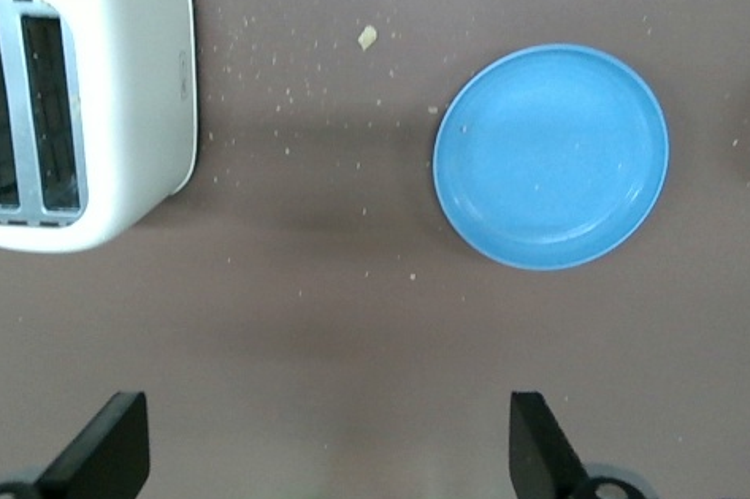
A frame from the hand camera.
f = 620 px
[request] In this photo, which way must the toaster travel vertically to reach the blue plate near [549, 165]: up or down?
[reply] down
[request] If the fingers spread to 10 cm, is the blue plate near [549, 165] too wide for them? Reply YES or NO.
[reply] YES
[request] Getting the blue plate near [549, 165] to the toaster means moving it which way on screen, right or left?
[reply] left
